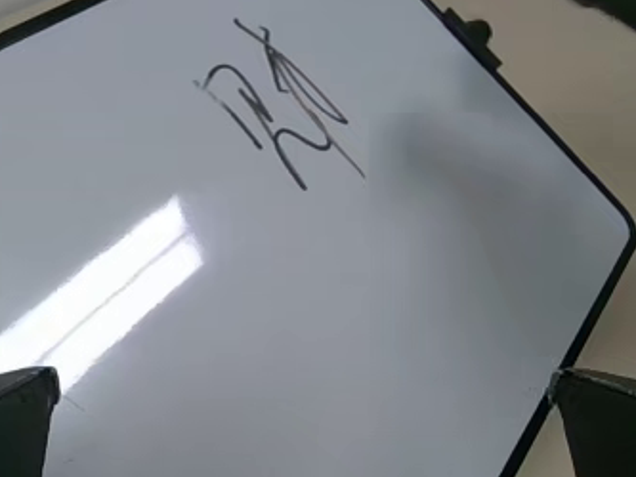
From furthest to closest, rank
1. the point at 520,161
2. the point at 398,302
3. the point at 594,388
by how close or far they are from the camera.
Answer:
the point at 520,161
the point at 398,302
the point at 594,388

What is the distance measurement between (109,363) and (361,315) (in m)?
0.082

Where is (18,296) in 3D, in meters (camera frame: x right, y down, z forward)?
(-0.074, 0.014, 0.178)

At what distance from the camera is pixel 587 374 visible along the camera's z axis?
103 millimetres

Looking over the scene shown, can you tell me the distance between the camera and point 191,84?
242mm

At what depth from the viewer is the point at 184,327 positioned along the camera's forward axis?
0.198 m

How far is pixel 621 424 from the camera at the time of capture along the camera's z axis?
0.294 ft

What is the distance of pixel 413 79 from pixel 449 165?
3.9 centimetres

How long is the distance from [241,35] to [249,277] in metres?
0.093

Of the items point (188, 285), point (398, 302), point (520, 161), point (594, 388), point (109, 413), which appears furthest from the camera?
point (520, 161)

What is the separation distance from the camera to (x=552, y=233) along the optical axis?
0.300m

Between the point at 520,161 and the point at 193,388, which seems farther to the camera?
the point at 520,161

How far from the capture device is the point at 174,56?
0.244 meters

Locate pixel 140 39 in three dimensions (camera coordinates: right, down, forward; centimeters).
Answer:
(-5.6, -6.2, 23.9)

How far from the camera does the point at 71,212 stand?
0.646 feet

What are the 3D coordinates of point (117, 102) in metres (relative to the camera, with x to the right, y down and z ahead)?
(-0.059, -0.040, 0.223)

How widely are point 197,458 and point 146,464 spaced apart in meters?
0.014

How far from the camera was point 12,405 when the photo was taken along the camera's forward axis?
83 mm

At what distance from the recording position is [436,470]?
21.7 cm

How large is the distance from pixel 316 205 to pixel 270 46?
0.063 metres

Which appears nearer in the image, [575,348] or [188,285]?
[188,285]

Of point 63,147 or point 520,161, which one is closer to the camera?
point 63,147

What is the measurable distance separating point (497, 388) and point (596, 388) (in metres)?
0.153
